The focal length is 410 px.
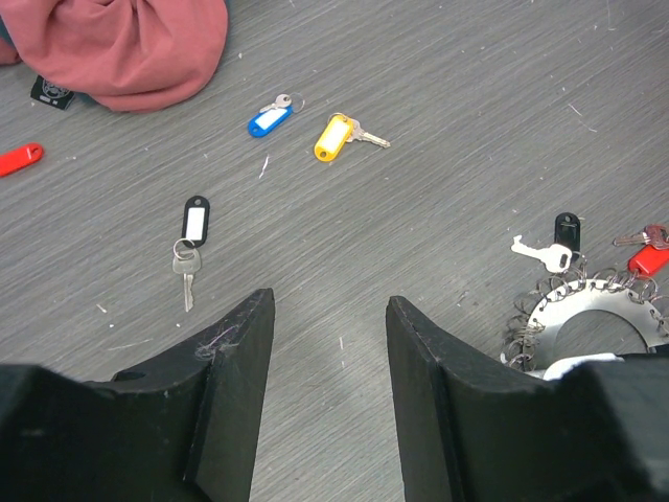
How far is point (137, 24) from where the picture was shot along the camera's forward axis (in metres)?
0.356

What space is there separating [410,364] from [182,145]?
347 millimetres

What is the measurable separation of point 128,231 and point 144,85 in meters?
0.130

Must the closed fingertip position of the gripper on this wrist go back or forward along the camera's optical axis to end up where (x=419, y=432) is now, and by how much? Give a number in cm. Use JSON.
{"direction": "back", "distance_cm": 5.9}

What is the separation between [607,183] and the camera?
1.266 ft

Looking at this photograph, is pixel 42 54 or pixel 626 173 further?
pixel 626 173

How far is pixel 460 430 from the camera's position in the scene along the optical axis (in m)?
0.062

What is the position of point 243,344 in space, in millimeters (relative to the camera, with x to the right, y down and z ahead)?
(-22, 22, 98)

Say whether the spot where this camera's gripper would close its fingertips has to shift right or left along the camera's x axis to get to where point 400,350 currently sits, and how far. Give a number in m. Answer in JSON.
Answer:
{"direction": "right", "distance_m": 0.021}

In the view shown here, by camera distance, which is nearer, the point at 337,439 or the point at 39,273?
the point at 337,439

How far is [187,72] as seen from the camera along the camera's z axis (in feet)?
1.201

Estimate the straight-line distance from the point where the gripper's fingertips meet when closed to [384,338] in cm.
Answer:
20.9

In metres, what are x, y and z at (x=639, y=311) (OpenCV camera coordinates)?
(0.268, 0.051, 0.356)

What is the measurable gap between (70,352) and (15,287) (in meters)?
0.077

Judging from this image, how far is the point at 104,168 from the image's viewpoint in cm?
37.3

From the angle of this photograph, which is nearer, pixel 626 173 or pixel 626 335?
pixel 626 335

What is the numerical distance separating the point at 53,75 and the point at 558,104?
1.543ft

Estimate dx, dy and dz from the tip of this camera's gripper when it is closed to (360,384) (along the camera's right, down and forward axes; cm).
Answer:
(2.3, 9.1, 18.7)

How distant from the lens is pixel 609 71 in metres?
0.415

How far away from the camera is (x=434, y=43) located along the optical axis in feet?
1.362

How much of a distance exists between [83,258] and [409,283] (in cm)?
28.5

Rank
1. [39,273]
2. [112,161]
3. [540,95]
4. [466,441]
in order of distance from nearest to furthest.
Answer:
[466,441] < [39,273] < [112,161] < [540,95]

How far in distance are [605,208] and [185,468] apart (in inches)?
16.76

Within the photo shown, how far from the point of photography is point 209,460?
0.245ft

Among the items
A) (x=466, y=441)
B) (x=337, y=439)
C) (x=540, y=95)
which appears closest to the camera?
(x=466, y=441)

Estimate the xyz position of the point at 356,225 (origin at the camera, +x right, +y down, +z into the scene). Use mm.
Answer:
(20, -25, 368)

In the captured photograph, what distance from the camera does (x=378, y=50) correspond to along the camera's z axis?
411 millimetres
